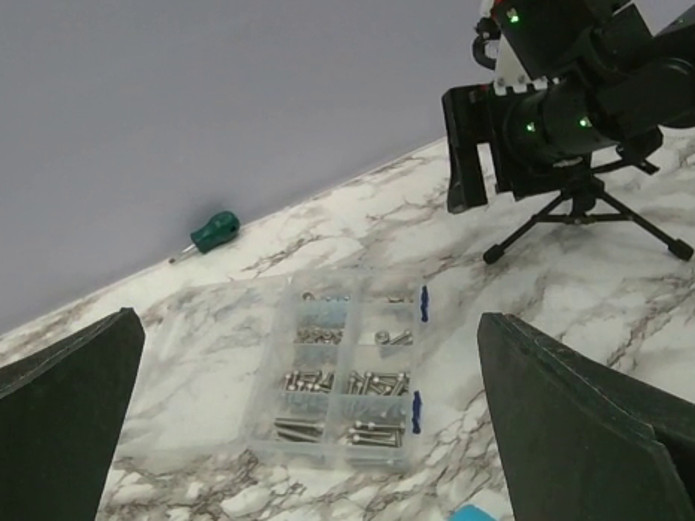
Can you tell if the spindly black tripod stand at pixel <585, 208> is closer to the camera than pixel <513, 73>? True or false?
false
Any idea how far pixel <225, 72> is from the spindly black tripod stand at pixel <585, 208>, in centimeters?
40.5 centimeters
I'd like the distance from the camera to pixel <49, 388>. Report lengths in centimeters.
10.2 centimeters
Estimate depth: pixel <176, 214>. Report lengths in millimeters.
695 millimeters
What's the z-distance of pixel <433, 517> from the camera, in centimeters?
43.7 centimeters
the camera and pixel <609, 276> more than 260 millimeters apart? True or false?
true
